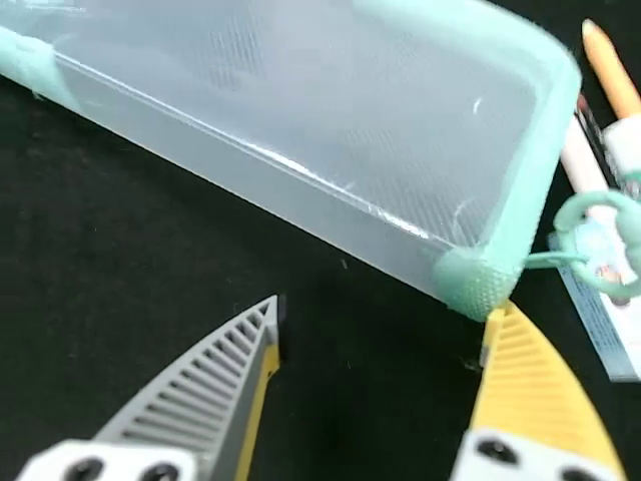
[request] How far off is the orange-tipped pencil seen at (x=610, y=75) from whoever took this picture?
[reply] Roughly 222 millimeters
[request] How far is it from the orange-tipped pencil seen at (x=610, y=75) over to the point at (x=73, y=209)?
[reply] Roughly 249 millimeters
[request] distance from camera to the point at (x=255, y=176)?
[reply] Roughly 158 millimeters
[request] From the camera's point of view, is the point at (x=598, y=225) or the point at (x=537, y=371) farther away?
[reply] The point at (x=598, y=225)
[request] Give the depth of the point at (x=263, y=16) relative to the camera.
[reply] Roughly 210 millimeters
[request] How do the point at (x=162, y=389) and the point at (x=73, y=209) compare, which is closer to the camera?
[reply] The point at (x=162, y=389)
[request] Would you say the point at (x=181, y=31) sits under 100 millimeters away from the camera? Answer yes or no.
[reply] No
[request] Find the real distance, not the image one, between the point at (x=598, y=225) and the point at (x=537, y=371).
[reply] Roughly 125 millimeters
